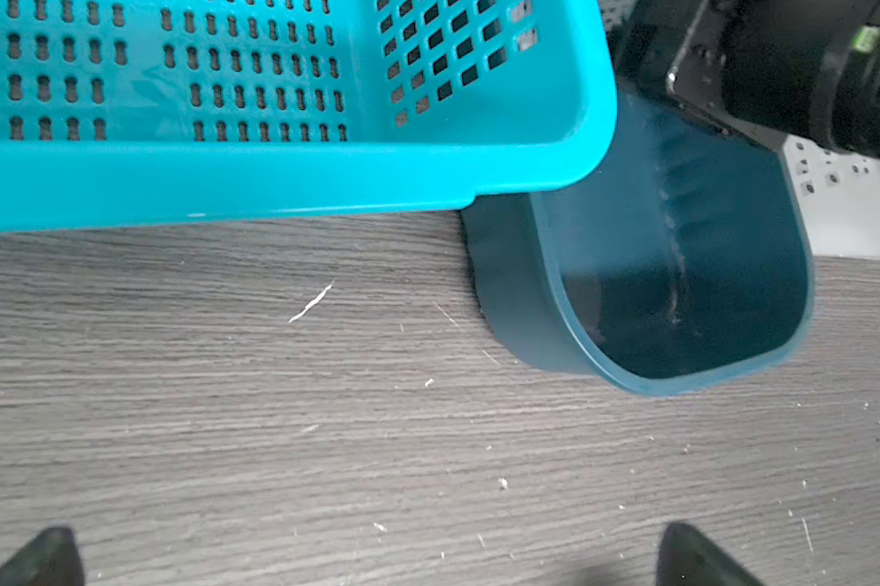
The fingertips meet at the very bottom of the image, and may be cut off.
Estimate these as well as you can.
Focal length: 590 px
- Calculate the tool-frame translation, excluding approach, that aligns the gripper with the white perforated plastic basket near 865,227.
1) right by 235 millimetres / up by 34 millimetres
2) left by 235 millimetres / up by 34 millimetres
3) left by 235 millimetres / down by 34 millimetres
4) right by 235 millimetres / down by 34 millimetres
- 4
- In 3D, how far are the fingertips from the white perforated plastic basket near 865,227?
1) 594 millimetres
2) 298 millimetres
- 2
